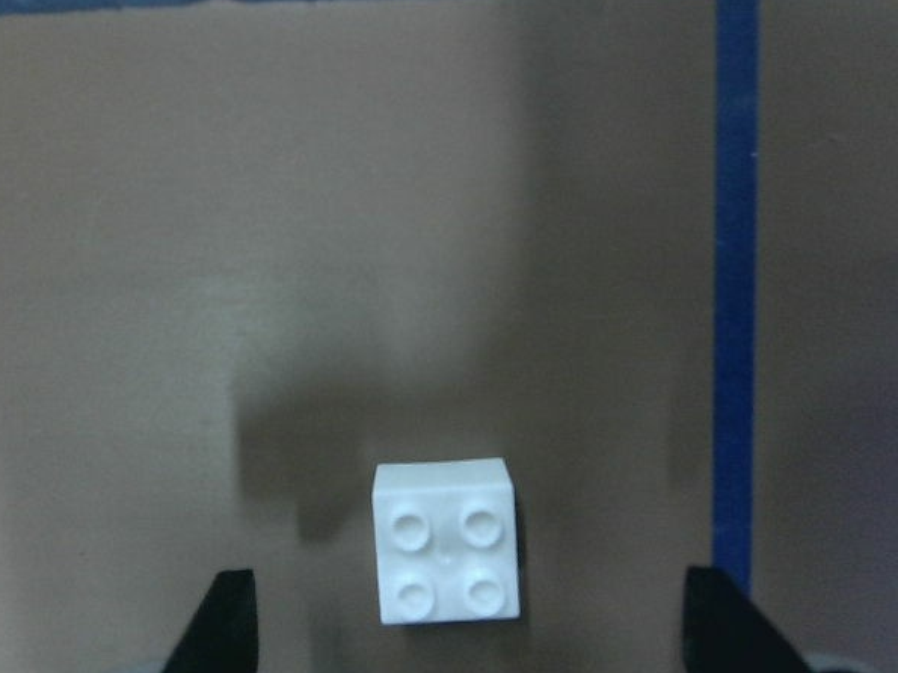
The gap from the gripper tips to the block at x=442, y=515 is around 15 mm.
